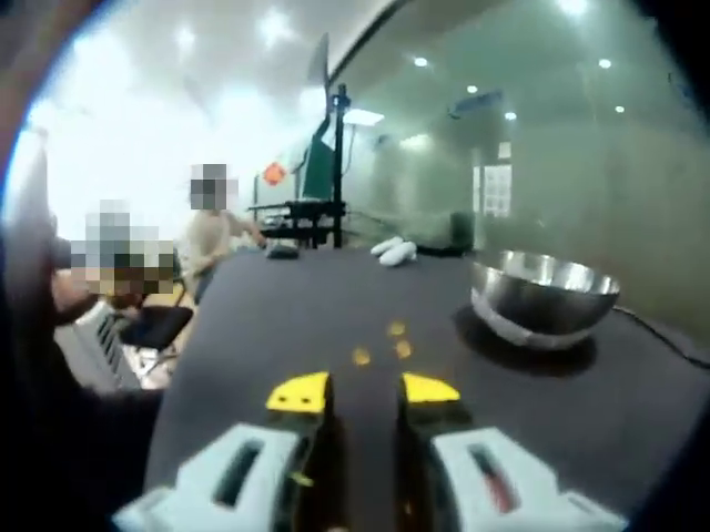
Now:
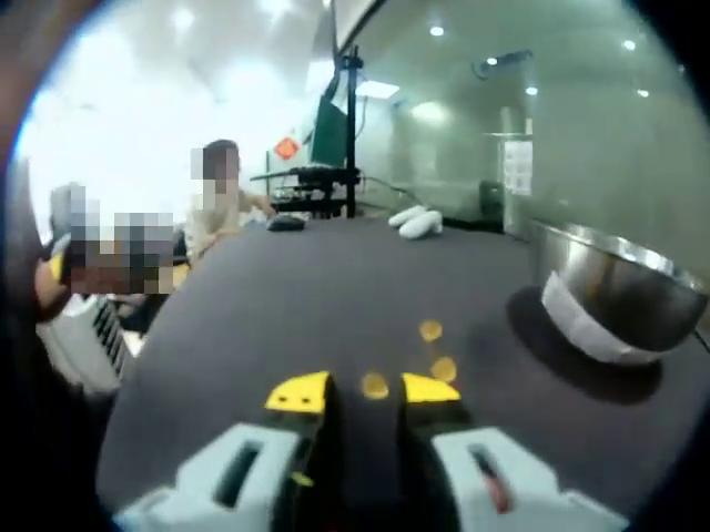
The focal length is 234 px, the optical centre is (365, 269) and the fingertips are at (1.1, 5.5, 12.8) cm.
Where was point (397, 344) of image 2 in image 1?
[375, 350]
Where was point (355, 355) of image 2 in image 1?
[341, 359]
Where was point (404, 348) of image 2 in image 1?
[380, 353]
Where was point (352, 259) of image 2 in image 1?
[341, 285]
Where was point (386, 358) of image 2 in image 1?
[366, 360]
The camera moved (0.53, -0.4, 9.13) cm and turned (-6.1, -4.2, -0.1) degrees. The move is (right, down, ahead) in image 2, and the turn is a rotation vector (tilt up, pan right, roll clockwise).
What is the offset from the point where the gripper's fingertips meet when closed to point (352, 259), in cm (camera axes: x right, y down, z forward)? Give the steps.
In image 1: (341, 285)
Lens distortion: small
Corrected for the turn = (341, 285) rotated by (6.1, 4.2, 0.1) degrees = (358, 260)
Parallax in x = 358 - 352 = 6 px, too small to triangulate
Depth by eye ≈ 33.5 cm
Right of the camera = (x - centre x) · depth / focal length = (352 - 365) · 33.5 / 234 = -1.9 cm
Down from the camera = (y - centre y) · depth / focal length = (259 - 269) · 33.5 / 234 = -1.4 cm
Offset = (right, down, depth) - fingertips = (-1.9, -1.4, 33.5) - (1.1, 5.5, 12.8) = (-3.0, -6.9, 20.7) cm
Is that point where the fingertips would close? no
